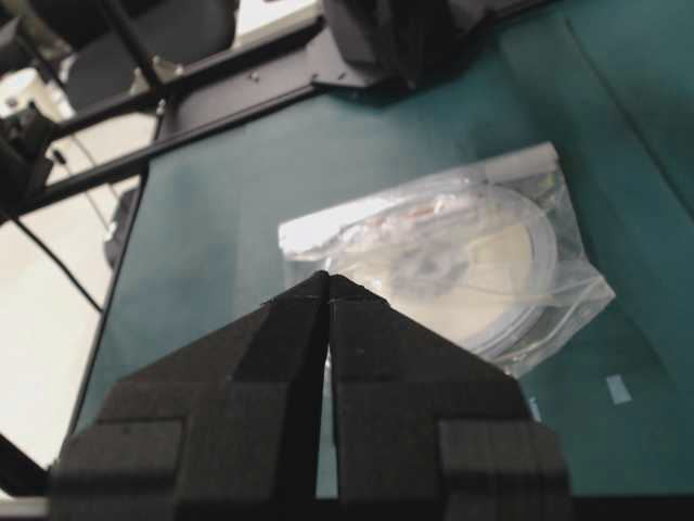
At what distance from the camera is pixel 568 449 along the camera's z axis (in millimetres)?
364

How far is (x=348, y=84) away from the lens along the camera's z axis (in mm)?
677

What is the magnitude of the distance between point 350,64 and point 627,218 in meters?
0.346

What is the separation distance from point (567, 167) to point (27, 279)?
50.6 centimetres

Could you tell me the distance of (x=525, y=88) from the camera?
0.592m

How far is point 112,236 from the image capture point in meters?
0.682

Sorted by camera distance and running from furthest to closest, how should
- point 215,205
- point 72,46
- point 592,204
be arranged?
point 72,46
point 215,205
point 592,204

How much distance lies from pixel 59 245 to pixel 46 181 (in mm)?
123

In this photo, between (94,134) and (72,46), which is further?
(72,46)

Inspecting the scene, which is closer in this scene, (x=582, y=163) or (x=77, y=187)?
(x=582, y=163)

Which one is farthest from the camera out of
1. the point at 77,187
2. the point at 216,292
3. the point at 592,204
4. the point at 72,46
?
the point at 72,46

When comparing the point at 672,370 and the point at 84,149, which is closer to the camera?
the point at 672,370

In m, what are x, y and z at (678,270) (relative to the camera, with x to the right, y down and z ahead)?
(0.196, 0.001, 0.413)

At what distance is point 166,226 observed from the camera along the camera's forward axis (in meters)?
0.657

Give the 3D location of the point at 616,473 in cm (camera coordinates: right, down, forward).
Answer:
(13.4, 10.0, 34.6)

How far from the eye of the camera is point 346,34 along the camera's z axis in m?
0.680

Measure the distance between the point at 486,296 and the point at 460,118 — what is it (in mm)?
207

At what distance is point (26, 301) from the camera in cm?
65.7

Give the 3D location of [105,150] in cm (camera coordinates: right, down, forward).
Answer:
(-27.7, -13.9, 82.2)

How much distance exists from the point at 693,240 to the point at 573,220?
0.074 m

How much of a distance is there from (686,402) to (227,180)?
451 millimetres

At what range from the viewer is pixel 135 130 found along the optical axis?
826 millimetres

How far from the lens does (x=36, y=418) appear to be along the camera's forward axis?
1.761ft
